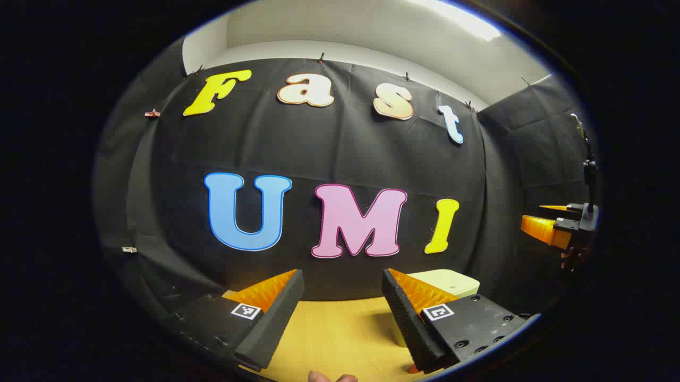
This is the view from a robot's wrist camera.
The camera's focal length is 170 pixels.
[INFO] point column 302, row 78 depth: 51 cm
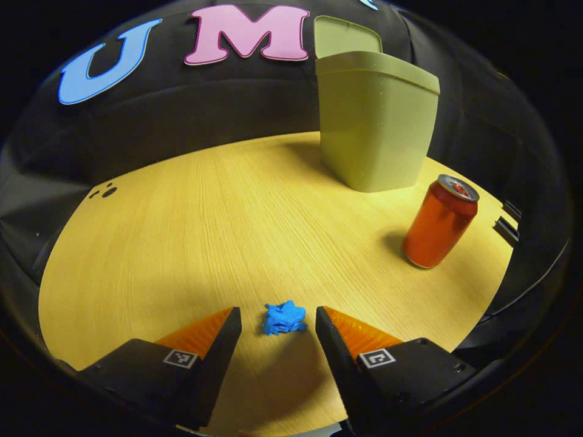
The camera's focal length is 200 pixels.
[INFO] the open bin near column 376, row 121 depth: 23 cm
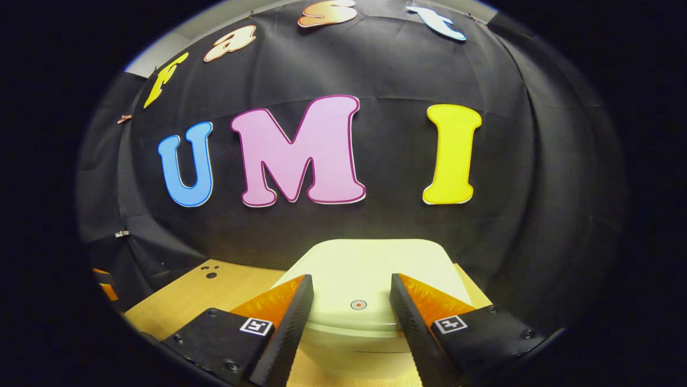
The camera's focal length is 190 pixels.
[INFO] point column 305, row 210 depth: 50 cm
